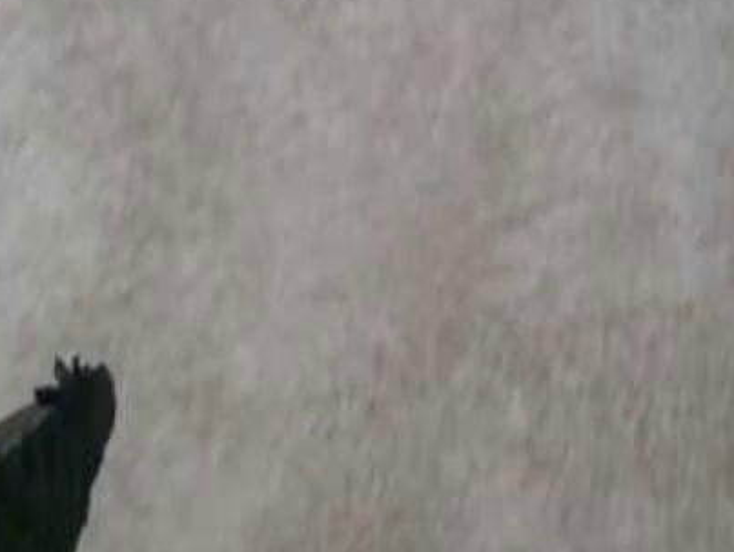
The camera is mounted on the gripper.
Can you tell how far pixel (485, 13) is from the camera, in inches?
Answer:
Somewhere near 13.6 in.
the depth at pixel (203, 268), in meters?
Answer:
0.274 m or so.
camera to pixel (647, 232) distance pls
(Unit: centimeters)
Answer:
Close to 30.4 cm.
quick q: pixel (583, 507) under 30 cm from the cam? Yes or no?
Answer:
Yes.
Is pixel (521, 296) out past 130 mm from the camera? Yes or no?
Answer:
Yes.
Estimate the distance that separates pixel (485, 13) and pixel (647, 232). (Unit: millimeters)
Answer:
Around 91 mm.
